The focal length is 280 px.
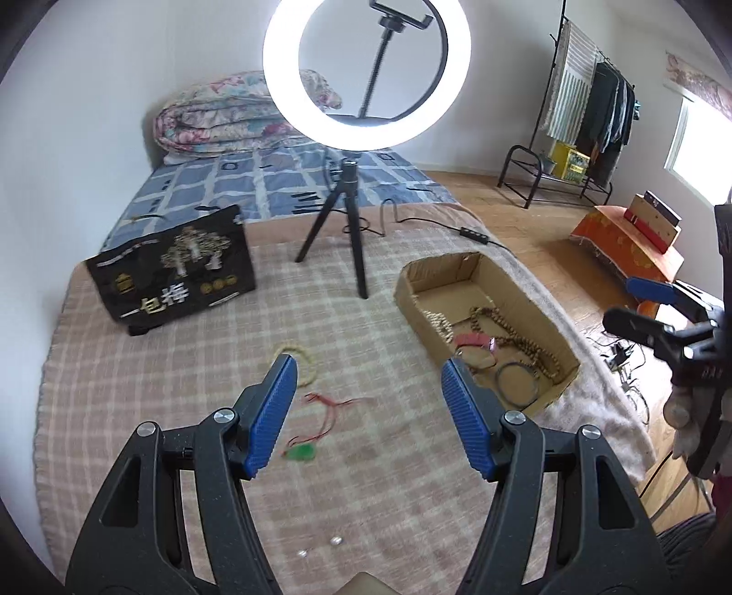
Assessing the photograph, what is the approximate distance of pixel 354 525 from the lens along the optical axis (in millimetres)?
203

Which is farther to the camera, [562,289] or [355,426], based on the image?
[562,289]

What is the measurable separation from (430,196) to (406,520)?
761 mm

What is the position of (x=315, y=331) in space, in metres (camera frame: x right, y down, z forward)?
(-0.069, 0.058, 0.373)

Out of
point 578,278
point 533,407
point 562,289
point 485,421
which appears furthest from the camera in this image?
point 578,278

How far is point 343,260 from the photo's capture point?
0.491 meters

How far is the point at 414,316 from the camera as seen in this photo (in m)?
0.371

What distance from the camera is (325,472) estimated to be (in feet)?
0.795

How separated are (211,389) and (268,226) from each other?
0.353 metres

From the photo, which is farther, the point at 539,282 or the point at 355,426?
the point at 539,282

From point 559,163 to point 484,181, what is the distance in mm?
661

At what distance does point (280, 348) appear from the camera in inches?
13.35

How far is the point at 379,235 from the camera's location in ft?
1.832

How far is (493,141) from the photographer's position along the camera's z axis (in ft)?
5.968

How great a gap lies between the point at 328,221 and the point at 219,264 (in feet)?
0.905

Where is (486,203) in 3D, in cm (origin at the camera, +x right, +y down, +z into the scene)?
(73.7, -52.4, 158.0)

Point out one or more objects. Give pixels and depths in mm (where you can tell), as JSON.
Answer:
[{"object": "green pendant", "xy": [302, 453], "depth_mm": 252}, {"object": "red cord", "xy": [325, 400]}]

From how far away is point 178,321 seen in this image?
346mm
